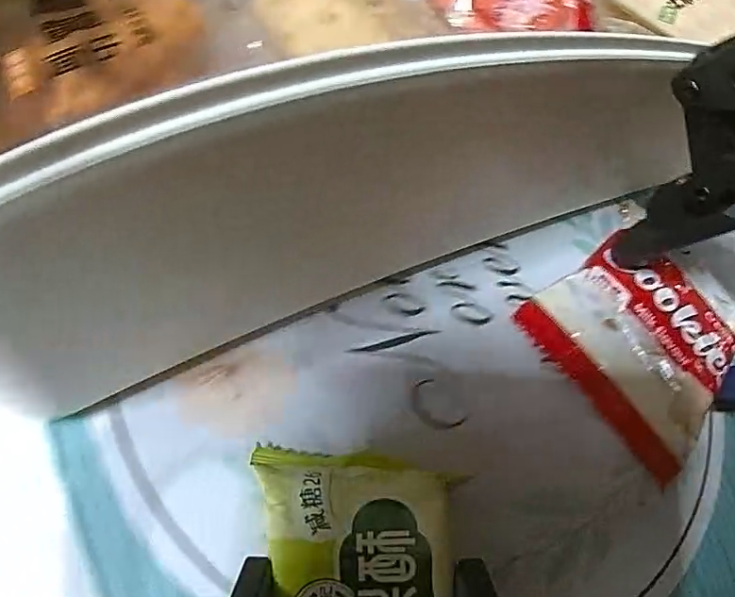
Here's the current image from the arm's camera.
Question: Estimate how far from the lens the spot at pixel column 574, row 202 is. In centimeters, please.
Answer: ~18 centimeters

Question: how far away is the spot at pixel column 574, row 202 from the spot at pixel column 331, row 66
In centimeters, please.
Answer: ~12 centimeters

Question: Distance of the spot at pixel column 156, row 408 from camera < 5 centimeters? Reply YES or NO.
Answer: NO

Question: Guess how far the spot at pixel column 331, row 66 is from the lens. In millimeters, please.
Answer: ~82 millimeters

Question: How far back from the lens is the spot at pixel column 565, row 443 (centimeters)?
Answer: ~15 centimeters

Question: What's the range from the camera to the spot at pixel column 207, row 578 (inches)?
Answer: ~4 inches

